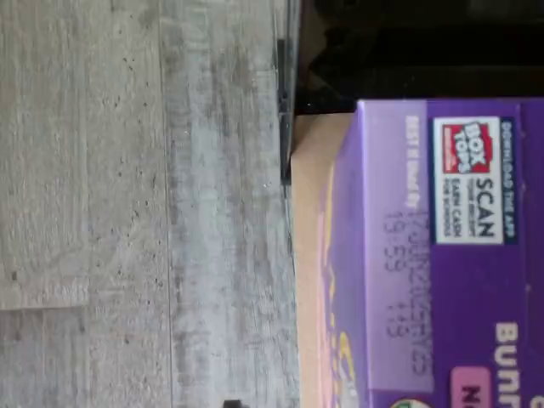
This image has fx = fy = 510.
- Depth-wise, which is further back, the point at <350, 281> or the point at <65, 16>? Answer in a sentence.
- The farther one is the point at <65, 16>.
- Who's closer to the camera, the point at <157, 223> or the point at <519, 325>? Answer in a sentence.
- That would be the point at <519, 325>.
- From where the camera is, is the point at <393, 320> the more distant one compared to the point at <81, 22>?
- No.
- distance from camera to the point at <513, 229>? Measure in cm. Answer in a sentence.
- I'd say 9.9 centimeters.
